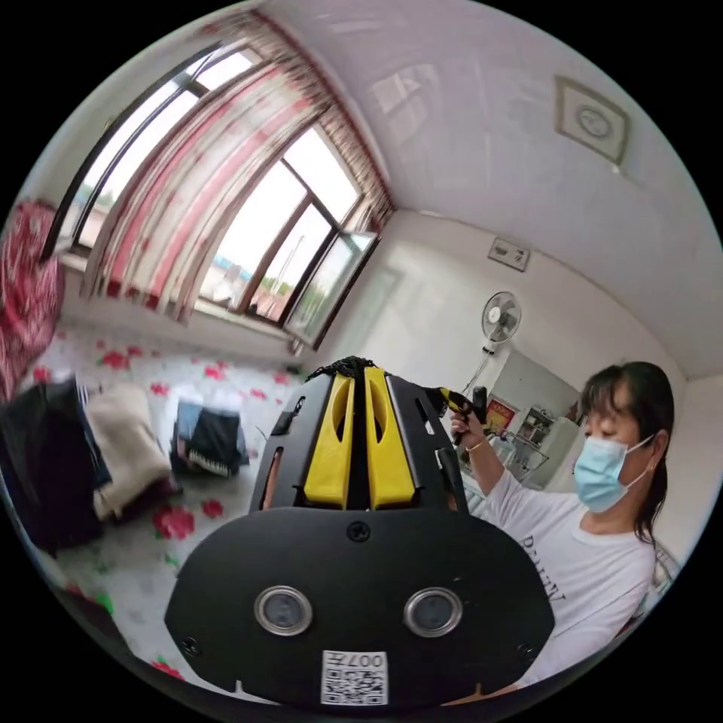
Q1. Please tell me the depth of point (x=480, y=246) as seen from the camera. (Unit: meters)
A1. 2.017 m, roughly.

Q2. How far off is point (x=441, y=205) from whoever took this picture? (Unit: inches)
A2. Looks like 80.3 in.

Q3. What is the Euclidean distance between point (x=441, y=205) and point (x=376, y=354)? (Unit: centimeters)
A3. Close to 201.3 cm.

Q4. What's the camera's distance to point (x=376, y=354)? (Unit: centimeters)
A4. 240.5 cm or so.

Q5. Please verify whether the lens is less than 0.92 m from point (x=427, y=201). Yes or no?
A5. no

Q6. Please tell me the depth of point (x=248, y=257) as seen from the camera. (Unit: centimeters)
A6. I'd estimate 174.8 cm.

